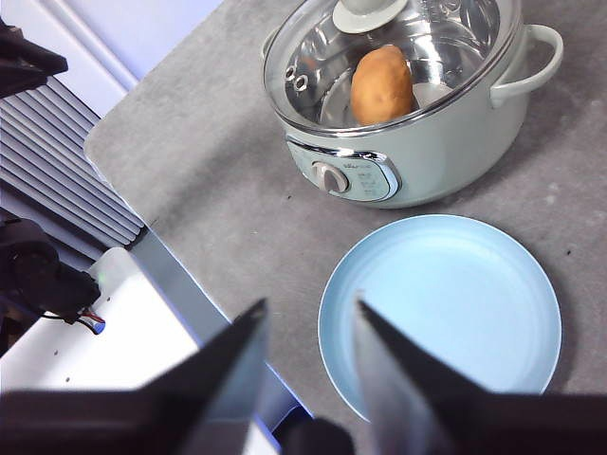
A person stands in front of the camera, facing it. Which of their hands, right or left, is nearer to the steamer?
left
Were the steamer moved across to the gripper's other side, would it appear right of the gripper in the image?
no
